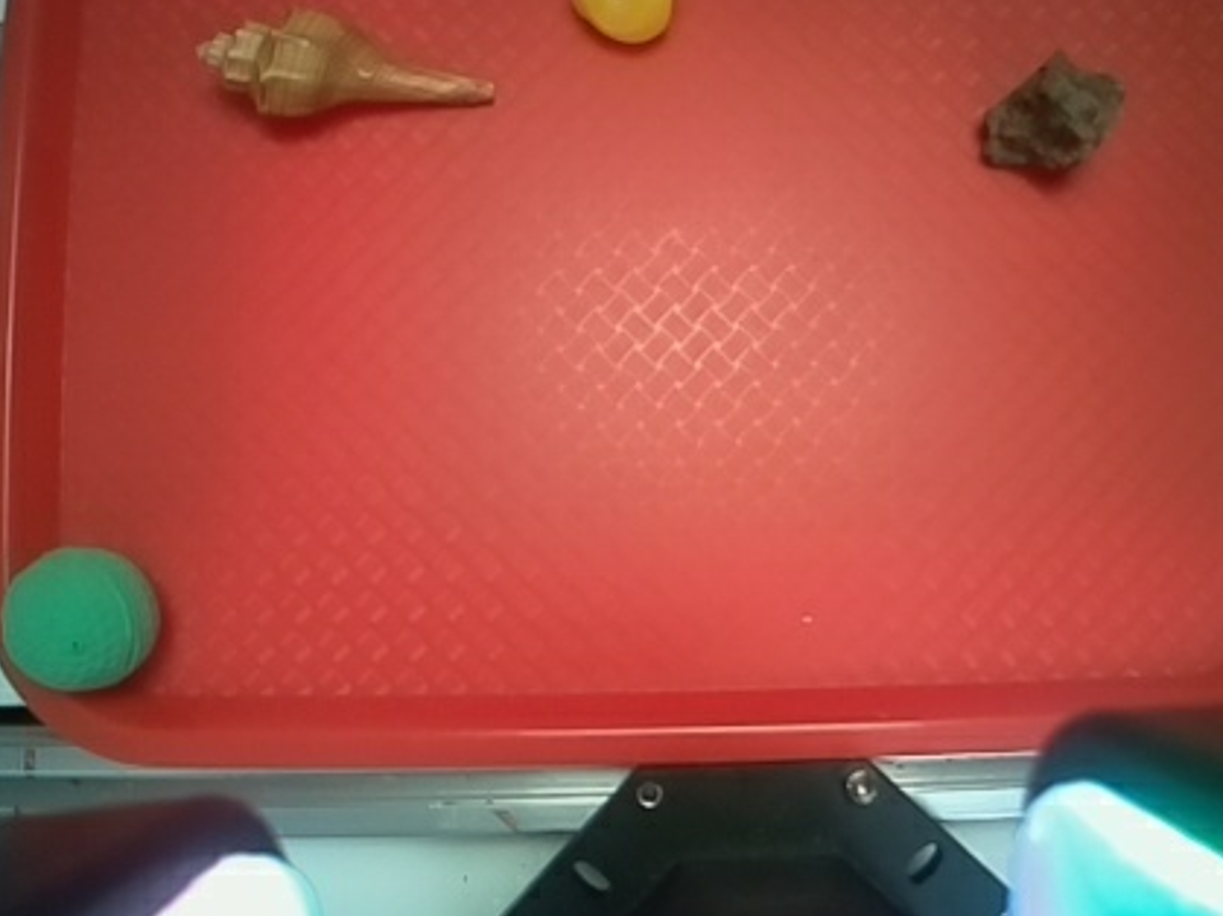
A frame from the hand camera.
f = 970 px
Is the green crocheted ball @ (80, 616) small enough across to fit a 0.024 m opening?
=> No.
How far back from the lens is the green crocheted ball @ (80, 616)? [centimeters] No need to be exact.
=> 27 cm.
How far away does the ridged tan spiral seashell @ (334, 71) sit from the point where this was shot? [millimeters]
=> 283 mm.
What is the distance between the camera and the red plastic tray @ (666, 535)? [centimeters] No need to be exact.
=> 29 cm.
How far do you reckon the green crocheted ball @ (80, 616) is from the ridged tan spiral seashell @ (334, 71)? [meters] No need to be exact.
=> 0.18 m.
